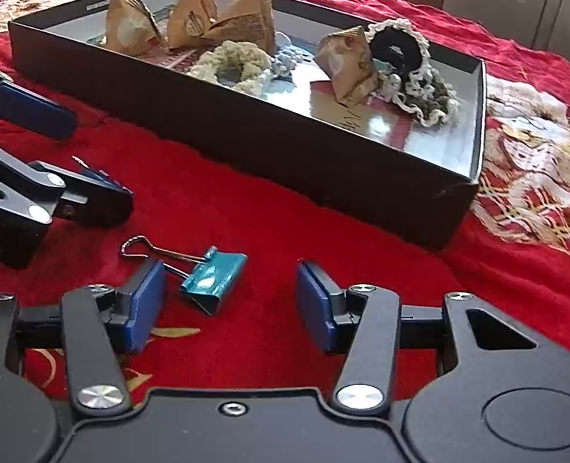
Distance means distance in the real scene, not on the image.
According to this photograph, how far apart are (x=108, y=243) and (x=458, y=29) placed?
0.56 m

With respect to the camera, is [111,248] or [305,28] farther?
[305,28]

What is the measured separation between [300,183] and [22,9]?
1.313ft

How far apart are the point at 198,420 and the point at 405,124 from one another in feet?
0.87

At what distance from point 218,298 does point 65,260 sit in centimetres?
6.5

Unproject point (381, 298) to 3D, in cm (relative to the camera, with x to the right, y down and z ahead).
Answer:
(2.1, 1.5, 9.6)

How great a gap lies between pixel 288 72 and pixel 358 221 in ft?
0.48

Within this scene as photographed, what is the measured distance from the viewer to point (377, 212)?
0.21m

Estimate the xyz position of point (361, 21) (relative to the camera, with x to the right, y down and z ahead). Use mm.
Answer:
(72, -183, 358)

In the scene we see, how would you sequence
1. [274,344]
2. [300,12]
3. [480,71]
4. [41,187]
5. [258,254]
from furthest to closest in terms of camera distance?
1. [300,12]
2. [480,71]
3. [258,254]
4. [274,344]
5. [41,187]

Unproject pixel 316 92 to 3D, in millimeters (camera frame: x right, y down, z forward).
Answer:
(24, -98, 303)

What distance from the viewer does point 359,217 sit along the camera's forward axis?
215 millimetres

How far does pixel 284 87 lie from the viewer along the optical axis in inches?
11.81

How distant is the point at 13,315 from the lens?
73 mm

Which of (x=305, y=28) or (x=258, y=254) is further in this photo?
(x=305, y=28)

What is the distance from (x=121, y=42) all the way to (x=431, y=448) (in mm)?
316

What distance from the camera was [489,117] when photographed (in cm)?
34.1

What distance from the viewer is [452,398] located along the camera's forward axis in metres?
0.06

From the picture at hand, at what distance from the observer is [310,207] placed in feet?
0.71

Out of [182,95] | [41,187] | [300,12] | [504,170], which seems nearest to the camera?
[41,187]

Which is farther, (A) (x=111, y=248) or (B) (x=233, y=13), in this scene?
(B) (x=233, y=13)

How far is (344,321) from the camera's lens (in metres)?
0.10

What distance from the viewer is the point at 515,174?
0.906 feet
